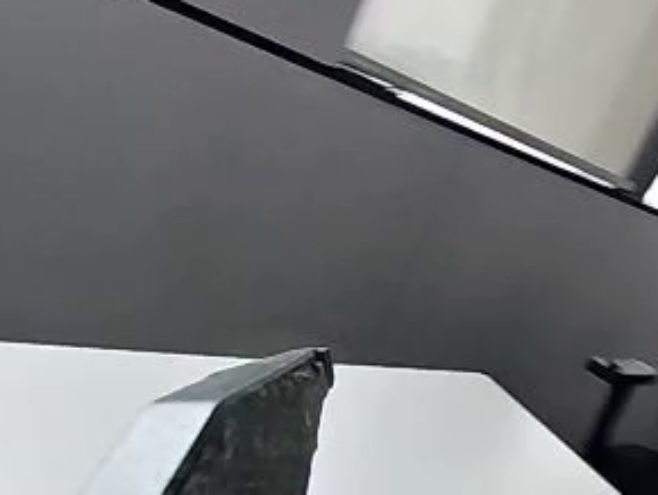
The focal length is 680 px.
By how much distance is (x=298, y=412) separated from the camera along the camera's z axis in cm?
9.3

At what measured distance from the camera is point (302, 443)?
9.4 cm

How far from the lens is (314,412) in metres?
0.10

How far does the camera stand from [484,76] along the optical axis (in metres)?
1.46

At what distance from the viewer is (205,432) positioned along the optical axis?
0.07 metres

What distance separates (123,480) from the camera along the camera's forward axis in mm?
68
